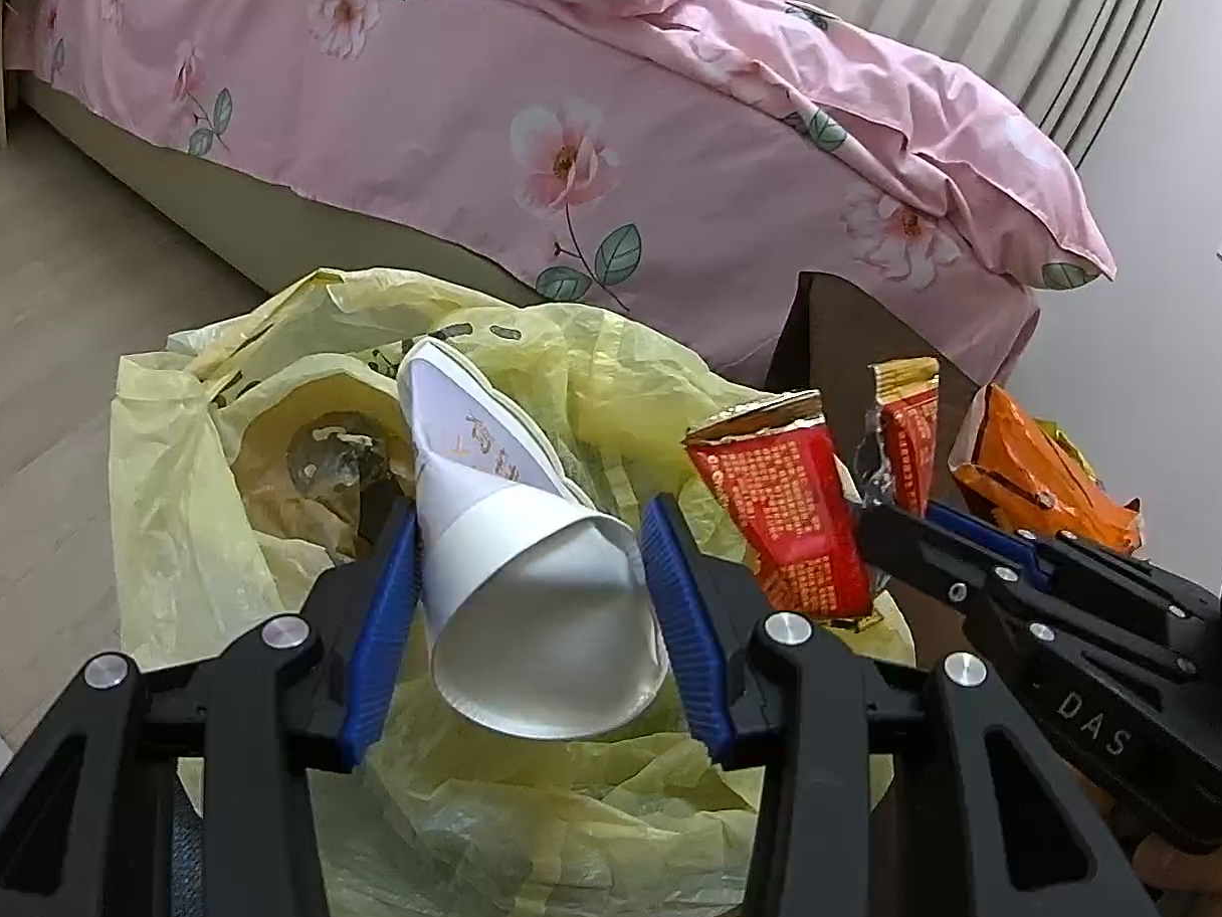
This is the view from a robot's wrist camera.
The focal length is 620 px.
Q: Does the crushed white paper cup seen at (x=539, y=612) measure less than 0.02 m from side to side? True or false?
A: False
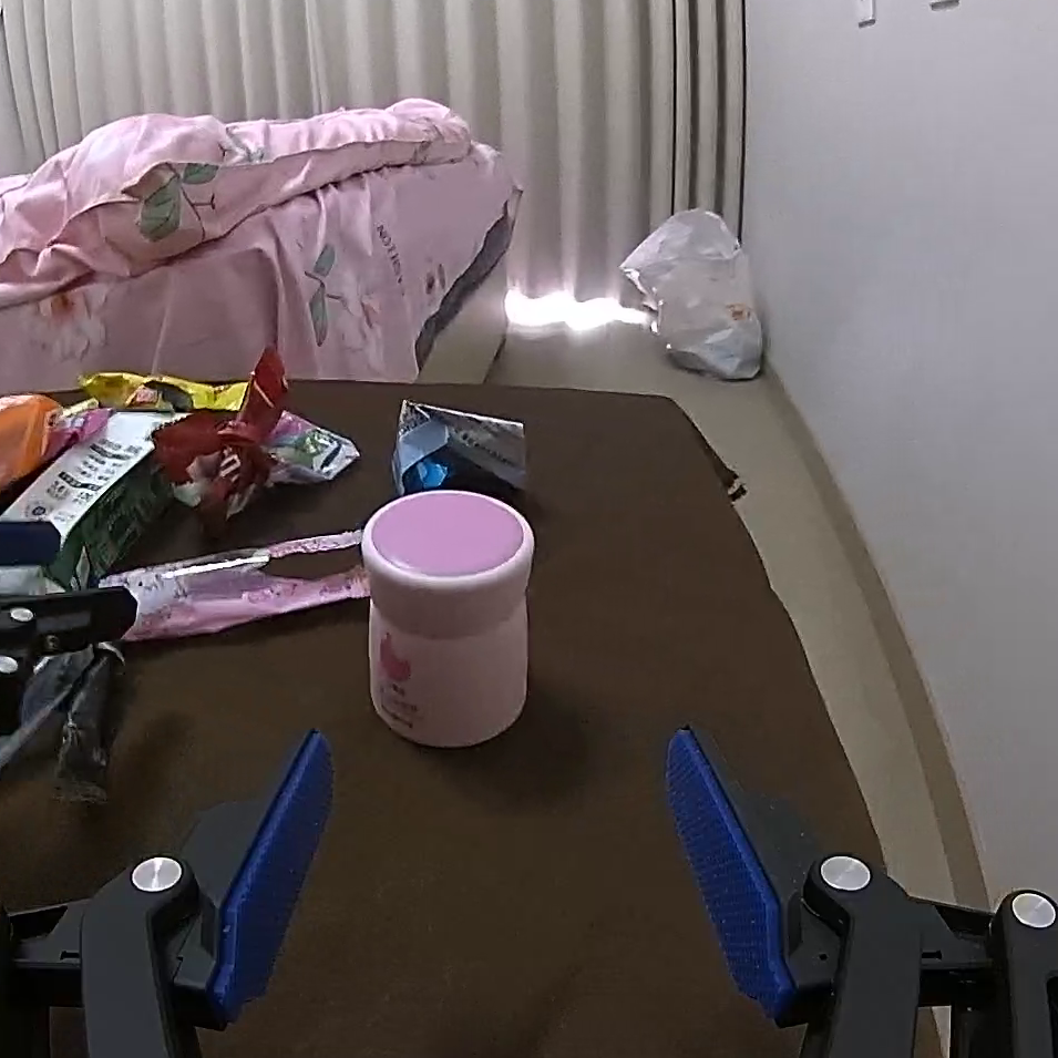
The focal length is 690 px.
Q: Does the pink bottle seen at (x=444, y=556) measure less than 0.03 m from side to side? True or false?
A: False
